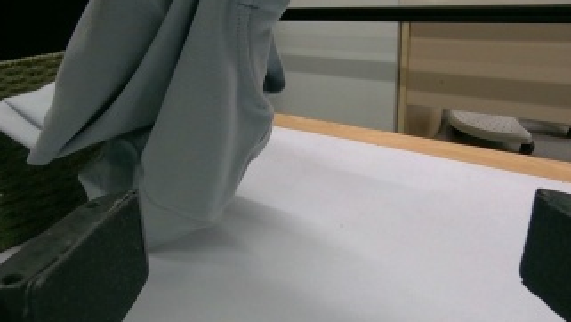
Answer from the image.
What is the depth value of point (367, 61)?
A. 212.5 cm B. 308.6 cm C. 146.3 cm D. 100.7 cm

C

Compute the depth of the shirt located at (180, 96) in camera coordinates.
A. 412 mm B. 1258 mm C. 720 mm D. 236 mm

D

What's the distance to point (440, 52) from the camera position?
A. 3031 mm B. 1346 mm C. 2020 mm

B

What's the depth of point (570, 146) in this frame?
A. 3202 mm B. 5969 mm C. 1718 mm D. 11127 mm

C

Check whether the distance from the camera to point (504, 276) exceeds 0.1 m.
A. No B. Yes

B

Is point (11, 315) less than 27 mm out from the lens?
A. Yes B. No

B

